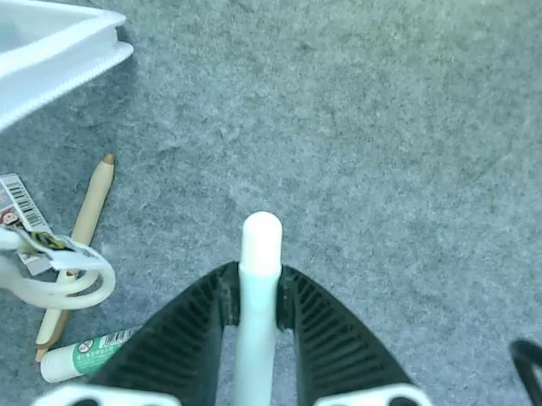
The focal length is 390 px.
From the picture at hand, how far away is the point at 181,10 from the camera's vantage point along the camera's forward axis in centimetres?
22.3

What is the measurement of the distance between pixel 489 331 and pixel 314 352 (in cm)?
21.6

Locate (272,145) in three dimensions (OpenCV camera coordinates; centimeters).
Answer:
(0.1, -3.4, 23.6)

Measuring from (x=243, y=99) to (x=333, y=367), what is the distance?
17.7 cm

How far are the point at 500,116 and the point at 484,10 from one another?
0.060 m

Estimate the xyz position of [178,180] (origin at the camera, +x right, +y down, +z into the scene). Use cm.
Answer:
(-5.6, -1.4, 24.1)

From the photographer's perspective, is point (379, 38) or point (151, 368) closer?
point (151, 368)

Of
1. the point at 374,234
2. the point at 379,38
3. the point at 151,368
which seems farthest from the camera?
the point at 374,234

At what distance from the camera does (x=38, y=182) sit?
24.2 cm

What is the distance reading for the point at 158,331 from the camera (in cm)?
9.6

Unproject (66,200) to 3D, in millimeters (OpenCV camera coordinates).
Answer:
(-124, -1, 244)

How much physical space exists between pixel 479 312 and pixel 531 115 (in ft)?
0.415

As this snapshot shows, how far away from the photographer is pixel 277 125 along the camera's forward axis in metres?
0.233

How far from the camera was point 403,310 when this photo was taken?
0.253 meters

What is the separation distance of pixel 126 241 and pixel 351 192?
142mm

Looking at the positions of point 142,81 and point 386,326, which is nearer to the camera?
point 142,81

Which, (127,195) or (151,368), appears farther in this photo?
(127,195)

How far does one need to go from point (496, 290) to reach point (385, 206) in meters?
0.093

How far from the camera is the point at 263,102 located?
0.231 metres

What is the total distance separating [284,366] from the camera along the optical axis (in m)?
0.262

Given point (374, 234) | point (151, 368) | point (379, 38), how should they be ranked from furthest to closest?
1. point (374, 234)
2. point (379, 38)
3. point (151, 368)

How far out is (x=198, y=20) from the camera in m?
0.224

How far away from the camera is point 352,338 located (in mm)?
95
